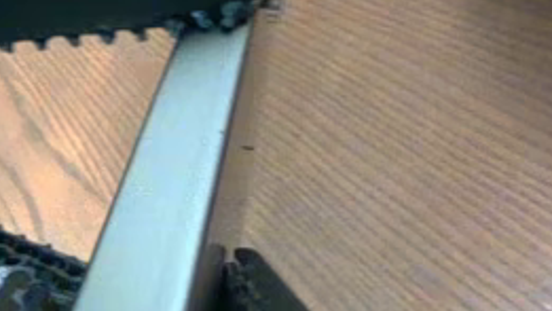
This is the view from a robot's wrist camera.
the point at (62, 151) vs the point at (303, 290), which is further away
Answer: The point at (62, 151).
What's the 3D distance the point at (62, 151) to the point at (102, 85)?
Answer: 5.8 centimetres
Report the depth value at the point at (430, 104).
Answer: Somewhere near 25.2 centimetres.
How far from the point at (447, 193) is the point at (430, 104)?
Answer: That's roughly 3.1 centimetres.
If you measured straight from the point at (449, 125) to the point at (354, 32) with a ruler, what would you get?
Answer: Close to 5.9 centimetres.
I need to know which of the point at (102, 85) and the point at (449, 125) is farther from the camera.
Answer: The point at (102, 85) is further away.
